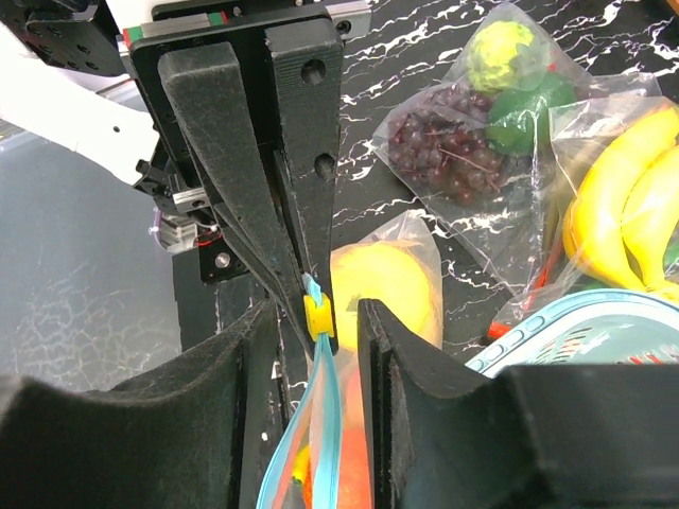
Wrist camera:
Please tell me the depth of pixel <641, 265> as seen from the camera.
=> Roughly 0.331 meters
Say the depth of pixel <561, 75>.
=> Roughly 0.376 meters
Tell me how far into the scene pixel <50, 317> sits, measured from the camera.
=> Roughly 0.583 meters
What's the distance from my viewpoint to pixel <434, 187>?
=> Roughly 0.451 meters
